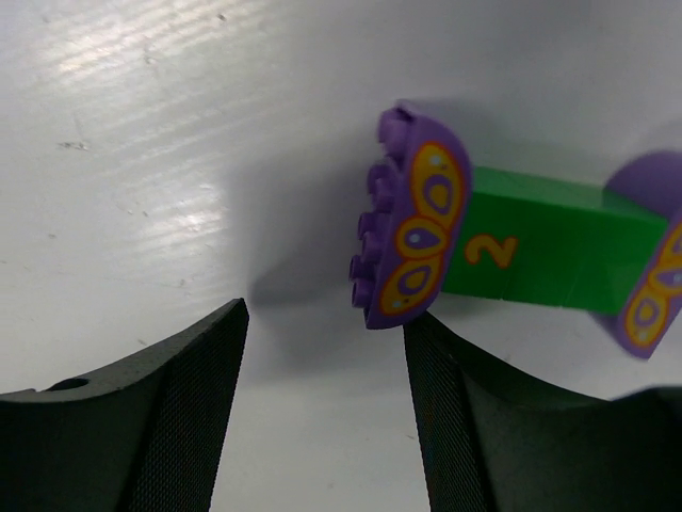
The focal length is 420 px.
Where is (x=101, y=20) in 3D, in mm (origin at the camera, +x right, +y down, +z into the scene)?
(-66, -66, 114)

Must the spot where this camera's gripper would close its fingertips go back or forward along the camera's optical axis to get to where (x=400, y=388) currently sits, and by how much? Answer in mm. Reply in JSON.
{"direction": "forward", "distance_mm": 30}

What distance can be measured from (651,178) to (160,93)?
0.15 meters

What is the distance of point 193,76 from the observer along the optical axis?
0.398 feet

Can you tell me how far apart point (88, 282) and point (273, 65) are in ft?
0.34

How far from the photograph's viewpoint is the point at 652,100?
12.7 cm

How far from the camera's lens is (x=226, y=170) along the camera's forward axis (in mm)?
134

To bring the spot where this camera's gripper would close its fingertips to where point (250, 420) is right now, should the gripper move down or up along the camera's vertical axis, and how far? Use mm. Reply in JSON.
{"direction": "down", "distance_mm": 55}

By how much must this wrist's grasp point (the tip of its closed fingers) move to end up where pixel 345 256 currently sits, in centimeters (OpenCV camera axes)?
(0.8, -1.8, 0.0)

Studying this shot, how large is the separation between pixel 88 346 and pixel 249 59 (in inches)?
4.99

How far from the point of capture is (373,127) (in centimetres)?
12.9

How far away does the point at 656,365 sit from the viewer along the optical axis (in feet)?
0.58

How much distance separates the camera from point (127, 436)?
69 millimetres

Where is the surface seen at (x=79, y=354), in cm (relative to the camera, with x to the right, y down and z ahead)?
(-10.5, 3.9, 16.7)

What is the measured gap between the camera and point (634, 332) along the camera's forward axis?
12.9 cm

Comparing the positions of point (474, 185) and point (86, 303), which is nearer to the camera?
point (474, 185)

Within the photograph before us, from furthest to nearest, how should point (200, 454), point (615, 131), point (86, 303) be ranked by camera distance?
point (86, 303)
point (615, 131)
point (200, 454)

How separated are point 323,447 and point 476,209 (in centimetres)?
13.9

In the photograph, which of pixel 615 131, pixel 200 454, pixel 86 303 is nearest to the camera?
pixel 200 454

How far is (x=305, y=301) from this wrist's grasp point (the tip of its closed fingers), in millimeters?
11

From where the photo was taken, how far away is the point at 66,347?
0.541 ft

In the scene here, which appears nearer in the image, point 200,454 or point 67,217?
point 200,454

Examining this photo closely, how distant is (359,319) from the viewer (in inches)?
6.37

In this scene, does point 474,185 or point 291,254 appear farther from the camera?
point 291,254

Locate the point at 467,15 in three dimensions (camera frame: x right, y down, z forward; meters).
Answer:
(0.036, -0.068, 0.116)

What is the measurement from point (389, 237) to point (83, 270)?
0.370 feet

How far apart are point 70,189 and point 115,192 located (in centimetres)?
1.4
